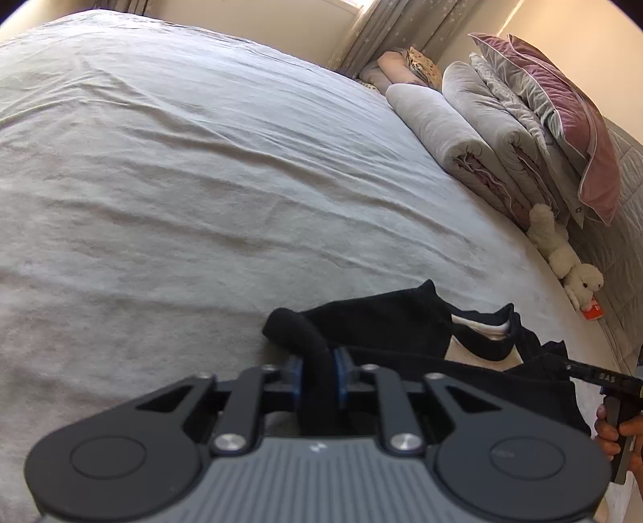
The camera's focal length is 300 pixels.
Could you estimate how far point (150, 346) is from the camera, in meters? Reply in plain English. Looking through the camera, point (150, 346) is about 0.125 meters away.
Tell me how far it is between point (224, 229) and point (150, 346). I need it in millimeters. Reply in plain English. The Euclidean distance from point (224, 229) to point (150, 346) measures 100 millimeters.
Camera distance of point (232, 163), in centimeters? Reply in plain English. In this image, the depth of point (232, 163) is roughly 25.1 centimeters.
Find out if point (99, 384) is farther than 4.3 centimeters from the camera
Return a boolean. True
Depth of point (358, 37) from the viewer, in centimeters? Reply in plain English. From the lens, point (358, 37) is about 156.4 centimeters away.
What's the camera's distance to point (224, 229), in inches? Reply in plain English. In this image, the depth of point (224, 229) is roughly 7.8 inches.
